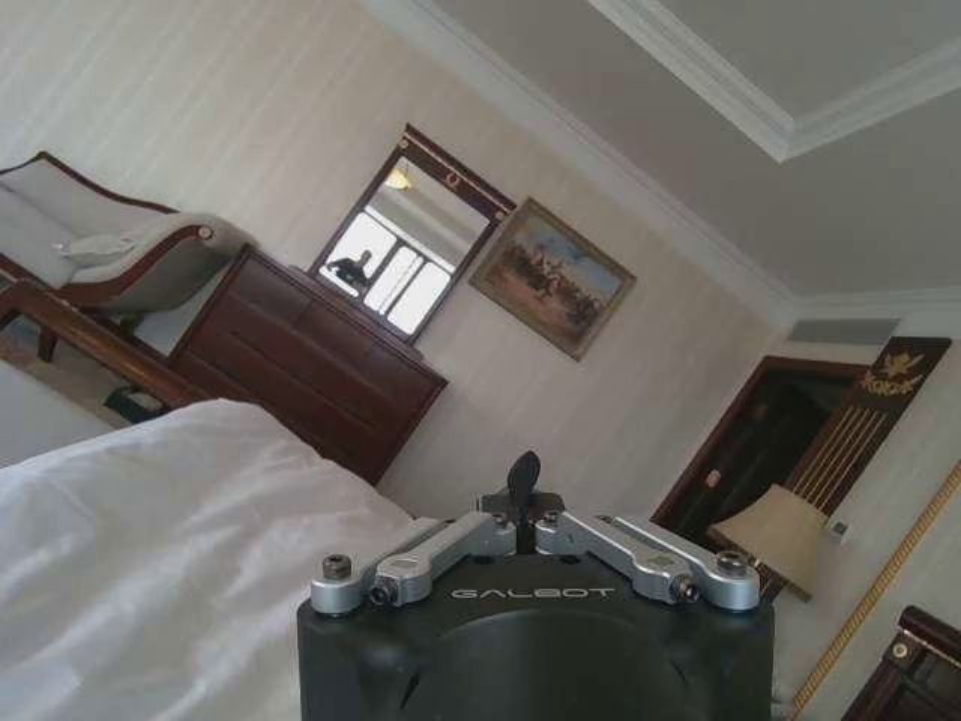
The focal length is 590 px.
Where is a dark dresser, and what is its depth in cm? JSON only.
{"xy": [275, 341], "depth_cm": 278.9}
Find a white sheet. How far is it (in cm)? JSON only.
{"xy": [165, 541], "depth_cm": 69.5}
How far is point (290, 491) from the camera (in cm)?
106.9
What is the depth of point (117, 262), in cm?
245.2
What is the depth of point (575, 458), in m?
3.535
